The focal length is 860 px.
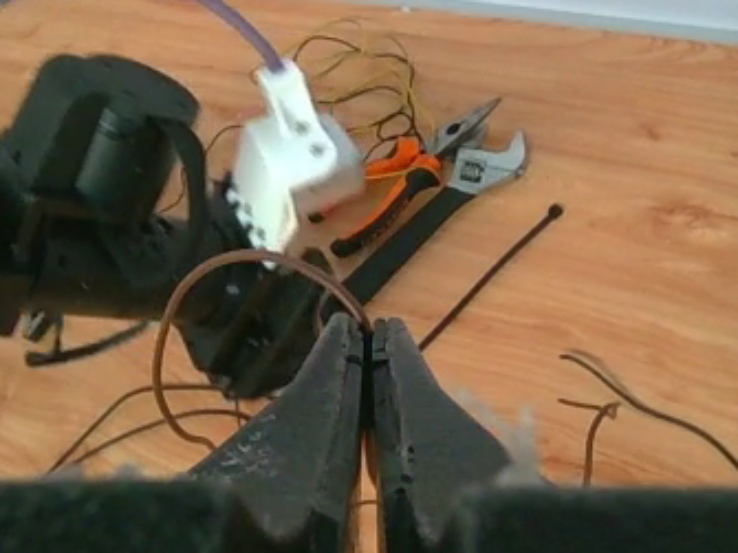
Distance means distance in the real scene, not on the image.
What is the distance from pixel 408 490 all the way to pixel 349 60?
2.152 feet

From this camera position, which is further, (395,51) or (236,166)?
(395,51)

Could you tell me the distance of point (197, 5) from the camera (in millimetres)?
790

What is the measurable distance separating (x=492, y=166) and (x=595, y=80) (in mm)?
108

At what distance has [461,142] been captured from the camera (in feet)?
1.999

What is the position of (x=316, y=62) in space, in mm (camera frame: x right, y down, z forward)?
(-44, -180, 710)

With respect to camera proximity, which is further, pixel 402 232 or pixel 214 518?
pixel 402 232

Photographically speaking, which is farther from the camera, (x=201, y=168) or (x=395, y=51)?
(x=395, y=51)

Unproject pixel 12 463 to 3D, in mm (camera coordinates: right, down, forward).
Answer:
(-246, 129, 600)

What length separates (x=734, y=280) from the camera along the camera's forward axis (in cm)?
51.9

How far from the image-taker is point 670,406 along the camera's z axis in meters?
0.494

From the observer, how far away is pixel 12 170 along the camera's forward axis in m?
0.377

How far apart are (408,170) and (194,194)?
0.722 ft

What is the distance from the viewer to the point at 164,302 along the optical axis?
1.429 feet

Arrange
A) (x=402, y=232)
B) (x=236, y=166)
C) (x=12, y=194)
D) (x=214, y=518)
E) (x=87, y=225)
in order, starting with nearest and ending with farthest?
(x=214, y=518) < (x=12, y=194) < (x=87, y=225) < (x=236, y=166) < (x=402, y=232)

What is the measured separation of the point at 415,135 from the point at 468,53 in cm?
8.9

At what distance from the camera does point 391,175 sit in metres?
0.605

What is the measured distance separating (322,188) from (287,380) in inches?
5.32

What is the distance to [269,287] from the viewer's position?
45.0 centimetres

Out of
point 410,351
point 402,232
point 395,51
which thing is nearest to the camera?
point 410,351

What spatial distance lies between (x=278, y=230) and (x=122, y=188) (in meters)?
0.081

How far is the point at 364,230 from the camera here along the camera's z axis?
59.4 centimetres

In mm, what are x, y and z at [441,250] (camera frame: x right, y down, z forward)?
(50, -19, 588)
